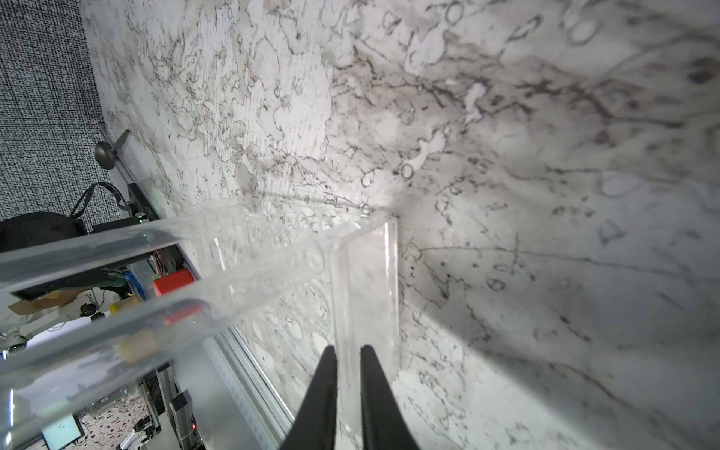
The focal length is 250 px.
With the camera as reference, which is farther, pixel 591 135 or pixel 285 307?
pixel 285 307

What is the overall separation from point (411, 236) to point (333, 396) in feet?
0.194

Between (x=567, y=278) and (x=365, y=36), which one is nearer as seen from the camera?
(x=567, y=278)

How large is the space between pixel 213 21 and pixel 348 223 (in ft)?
0.496

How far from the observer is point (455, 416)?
10.9 centimetres

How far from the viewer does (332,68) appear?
109 millimetres

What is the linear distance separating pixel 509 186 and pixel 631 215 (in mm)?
27

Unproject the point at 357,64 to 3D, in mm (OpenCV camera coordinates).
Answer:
(3, -56, 101)

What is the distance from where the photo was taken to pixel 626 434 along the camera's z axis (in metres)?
0.072

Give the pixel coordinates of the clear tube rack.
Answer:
(368,280)

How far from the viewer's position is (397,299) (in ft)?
0.373

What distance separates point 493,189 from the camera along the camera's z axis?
3.13 inches

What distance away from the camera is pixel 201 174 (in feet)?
0.749

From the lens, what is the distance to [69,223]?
0.316m

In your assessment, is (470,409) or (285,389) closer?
(470,409)

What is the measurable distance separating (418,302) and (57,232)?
414 mm

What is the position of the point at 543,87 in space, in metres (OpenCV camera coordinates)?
(0.051, -0.032, 0.066)

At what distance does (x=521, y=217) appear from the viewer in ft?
0.251
